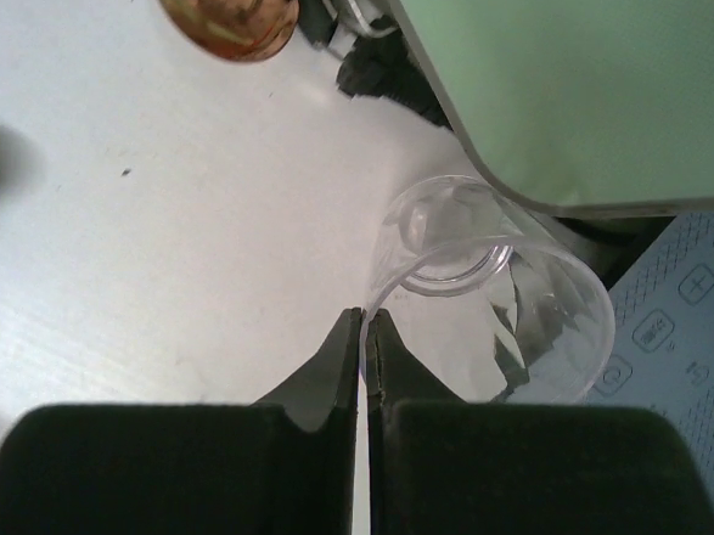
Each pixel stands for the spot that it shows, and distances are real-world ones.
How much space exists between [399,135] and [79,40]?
0.390 ft

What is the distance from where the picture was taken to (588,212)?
130 millimetres

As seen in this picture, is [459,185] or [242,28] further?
[459,185]

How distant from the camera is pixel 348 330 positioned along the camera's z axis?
12.0 centimetres

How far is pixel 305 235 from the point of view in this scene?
0.202 m

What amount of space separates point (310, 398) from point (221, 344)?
0.141 m

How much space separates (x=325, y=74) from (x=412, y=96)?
0.113 feet

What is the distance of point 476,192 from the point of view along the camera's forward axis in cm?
19.8

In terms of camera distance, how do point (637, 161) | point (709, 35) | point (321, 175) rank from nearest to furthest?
point (709, 35) → point (637, 161) → point (321, 175)

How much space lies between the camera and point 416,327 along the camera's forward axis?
0.203m

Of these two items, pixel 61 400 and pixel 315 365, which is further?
pixel 61 400

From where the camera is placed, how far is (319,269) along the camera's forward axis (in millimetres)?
209

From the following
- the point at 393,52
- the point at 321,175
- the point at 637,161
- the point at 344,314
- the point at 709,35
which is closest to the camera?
the point at 709,35

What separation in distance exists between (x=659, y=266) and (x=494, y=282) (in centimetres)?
6.5

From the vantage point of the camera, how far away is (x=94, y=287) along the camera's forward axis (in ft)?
0.630

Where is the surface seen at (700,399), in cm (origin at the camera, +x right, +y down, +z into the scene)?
(16.0, 6.2, 21.9)

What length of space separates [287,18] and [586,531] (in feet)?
0.539

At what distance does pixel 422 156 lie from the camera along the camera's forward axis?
20.0 centimetres

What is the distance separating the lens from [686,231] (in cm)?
18.4

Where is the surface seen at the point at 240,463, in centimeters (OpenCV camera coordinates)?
(-0.8, 1.3, 3.2)

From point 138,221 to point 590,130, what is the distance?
0.160 m

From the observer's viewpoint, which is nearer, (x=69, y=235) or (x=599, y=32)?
(x=599, y=32)

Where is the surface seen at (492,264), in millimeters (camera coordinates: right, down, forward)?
(55, -1, 194)
